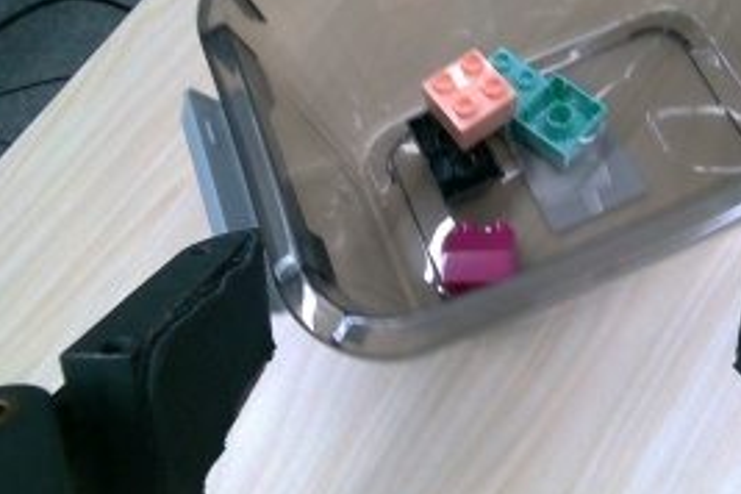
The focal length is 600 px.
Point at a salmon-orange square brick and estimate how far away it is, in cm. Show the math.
Pixel: (470, 98)
Opposite edges: (446, 68), (496, 131)
Size in the image = √((496 − 446)² + (131 − 68)²) = 80 px
True size ≈ 3.7 cm
Distance from the camera = focal length × true size / size in the image = 600 × 3.7 / 80 = 27.8 cm
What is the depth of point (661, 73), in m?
0.316
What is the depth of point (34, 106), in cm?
118.3
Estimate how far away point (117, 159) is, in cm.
35.2
